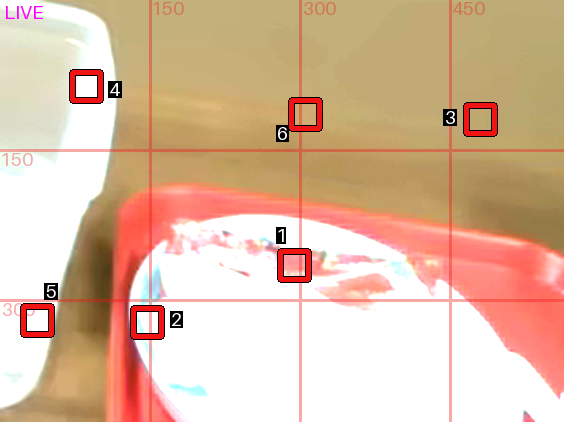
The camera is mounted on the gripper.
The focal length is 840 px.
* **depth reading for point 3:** 690 millimeters
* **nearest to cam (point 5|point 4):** point 5
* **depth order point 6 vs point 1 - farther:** point 6
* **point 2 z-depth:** 364 millimeters
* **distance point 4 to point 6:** 285 millimeters
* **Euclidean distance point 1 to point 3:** 333 millimeters
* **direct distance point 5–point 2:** 51 millimeters
